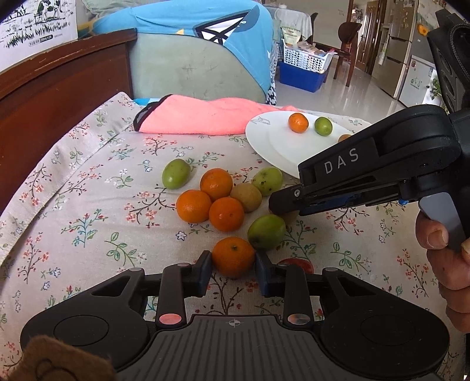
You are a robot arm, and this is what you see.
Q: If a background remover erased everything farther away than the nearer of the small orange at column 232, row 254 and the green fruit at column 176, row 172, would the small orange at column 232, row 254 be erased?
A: No
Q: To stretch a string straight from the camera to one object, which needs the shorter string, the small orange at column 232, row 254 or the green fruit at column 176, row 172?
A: The small orange
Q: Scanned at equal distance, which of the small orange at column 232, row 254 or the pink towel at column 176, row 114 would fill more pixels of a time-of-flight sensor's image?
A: The pink towel
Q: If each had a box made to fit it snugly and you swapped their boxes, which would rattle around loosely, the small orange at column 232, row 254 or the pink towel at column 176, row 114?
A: The small orange
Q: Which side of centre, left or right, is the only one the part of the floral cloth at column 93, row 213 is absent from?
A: Right
